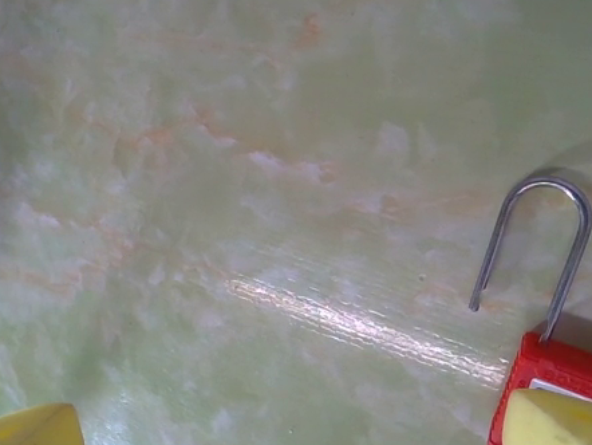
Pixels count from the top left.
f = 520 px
Q1. the depth at the red steel-shackled padlock at column 579, row 374 (inches)? Round it. Digits only.
A1. 7

Q2. Which is at less depth: the point at column 36, row 224 or the point at column 575, row 24?
A2. point at column 575, row 24

Q3. Identify whichever of the point at column 148, row 323 and the point at column 472, row 130 lies farther from the camera.
A3. point at column 148, row 323

Q4. What's the camera's distance to the point at column 50, row 196 (inches)? Round it. Digits only.
A4. 12

Q5. What depth does the camera see the point at column 63, row 114 at (inches)? Round it. Digits only.
A5. 11

Q6. In this picture, how far from the camera is the point at column 107, row 290 (inches)? Round it. Digits only.
A6. 12

